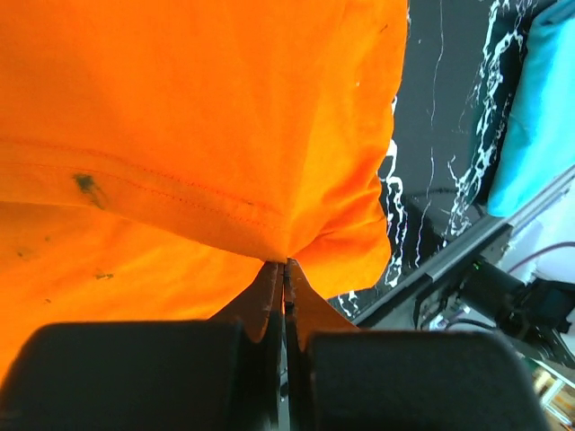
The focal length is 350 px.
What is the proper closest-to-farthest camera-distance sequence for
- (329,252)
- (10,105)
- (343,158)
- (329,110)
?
1. (10,105)
2. (329,110)
3. (343,158)
4. (329,252)

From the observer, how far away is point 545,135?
35.6 centimetres

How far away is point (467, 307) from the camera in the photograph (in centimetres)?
46.9

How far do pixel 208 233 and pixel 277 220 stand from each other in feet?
0.100

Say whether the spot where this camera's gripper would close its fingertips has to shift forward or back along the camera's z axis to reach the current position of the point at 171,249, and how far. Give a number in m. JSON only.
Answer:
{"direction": "forward", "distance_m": 0.037}

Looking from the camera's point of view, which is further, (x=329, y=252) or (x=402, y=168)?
(x=402, y=168)

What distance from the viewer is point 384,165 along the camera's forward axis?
0.268 meters

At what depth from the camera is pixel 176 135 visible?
0.149 metres

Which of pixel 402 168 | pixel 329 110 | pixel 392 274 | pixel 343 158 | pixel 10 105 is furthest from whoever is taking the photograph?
pixel 392 274

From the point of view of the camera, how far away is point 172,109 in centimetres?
14.5

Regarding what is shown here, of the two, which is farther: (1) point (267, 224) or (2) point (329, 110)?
(2) point (329, 110)

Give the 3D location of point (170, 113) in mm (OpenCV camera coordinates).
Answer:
(-49, -44, 145)

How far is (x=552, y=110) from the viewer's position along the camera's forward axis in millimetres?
342

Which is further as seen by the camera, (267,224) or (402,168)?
(402,168)

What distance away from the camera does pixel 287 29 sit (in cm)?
15.0

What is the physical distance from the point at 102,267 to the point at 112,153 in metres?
0.059

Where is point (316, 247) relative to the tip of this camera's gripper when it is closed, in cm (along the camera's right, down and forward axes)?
(2.1, 0.0, 9.2)

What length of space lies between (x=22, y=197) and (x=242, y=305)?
4.02 inches

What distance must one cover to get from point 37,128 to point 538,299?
47.4 centimetres

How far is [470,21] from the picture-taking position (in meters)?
0.250

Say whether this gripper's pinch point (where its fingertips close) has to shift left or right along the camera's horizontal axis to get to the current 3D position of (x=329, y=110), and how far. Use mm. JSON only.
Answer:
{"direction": "right", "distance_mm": 24}

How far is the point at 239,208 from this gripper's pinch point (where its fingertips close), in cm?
3.2

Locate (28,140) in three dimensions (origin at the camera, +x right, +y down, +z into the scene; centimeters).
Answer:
(-9.7, -2.9, 12.8)

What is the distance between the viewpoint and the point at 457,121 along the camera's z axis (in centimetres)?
30.1

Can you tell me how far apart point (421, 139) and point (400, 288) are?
0.585 feet

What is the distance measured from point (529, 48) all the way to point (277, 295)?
34.2 cm

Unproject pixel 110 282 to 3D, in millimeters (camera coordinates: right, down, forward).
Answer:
(-89, 32, 174)
